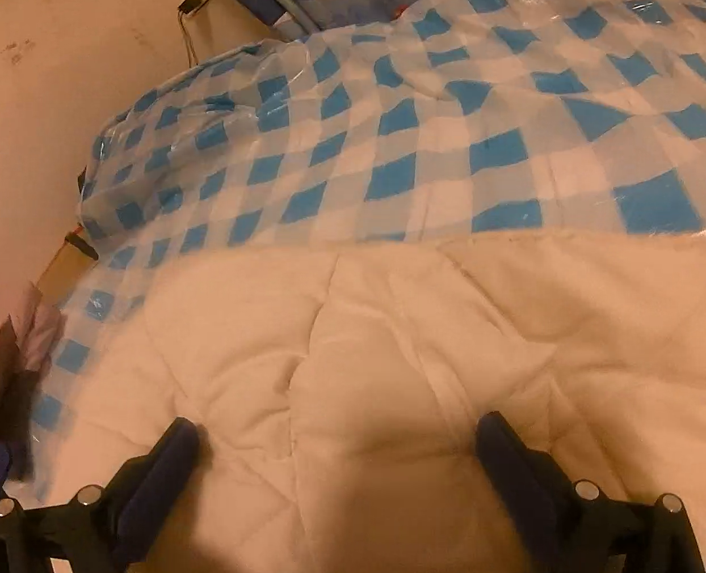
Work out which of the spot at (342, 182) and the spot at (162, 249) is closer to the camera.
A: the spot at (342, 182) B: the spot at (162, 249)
A
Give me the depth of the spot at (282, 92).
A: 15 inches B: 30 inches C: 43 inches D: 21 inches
D
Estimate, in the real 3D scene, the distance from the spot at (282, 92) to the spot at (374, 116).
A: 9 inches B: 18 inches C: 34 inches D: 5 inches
A
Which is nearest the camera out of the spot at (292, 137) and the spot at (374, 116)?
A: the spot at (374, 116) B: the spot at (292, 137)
A
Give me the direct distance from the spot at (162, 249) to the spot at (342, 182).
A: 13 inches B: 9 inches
A
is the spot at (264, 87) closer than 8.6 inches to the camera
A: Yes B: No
B
